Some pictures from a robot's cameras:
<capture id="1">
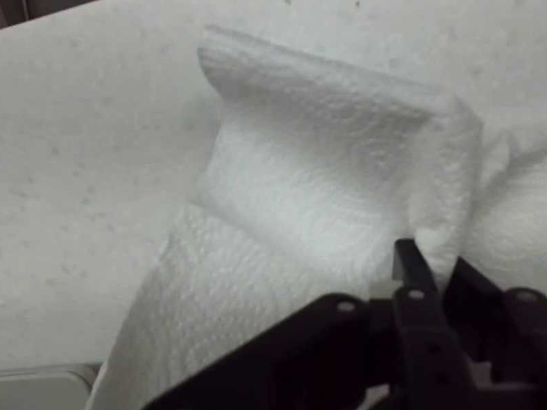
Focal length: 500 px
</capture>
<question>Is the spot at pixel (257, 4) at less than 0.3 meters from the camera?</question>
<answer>yes</answer>
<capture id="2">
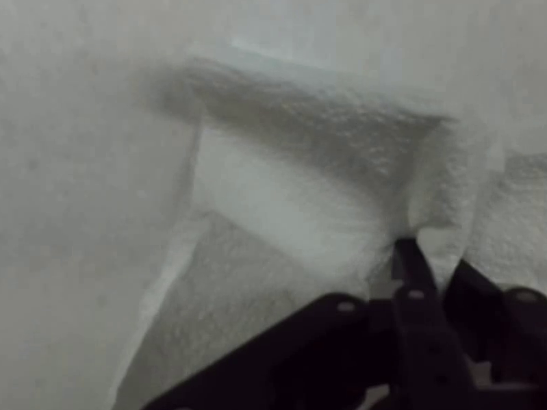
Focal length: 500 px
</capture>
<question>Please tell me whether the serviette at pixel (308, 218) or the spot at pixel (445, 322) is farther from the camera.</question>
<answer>the serviette at pixel (308, 218)</answer>
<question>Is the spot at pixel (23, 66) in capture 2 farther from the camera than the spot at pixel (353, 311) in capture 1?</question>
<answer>yes</answer>
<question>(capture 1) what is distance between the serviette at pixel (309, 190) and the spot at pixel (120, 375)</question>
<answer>0.105 meters</answer>
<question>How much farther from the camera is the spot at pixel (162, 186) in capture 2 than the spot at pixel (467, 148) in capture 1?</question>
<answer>0.023 meters</answer>
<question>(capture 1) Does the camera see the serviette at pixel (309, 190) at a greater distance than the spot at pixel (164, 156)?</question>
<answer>no</answer>
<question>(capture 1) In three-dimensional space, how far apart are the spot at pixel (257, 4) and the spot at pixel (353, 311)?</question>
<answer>0.116 meters</answer>
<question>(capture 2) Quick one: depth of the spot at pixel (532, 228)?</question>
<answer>0.152 meters</answer>
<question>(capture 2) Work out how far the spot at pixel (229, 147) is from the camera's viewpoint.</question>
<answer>0.164 meters</answer>
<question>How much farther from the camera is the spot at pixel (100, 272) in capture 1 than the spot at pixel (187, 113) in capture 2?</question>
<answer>0.078 meters</answer>
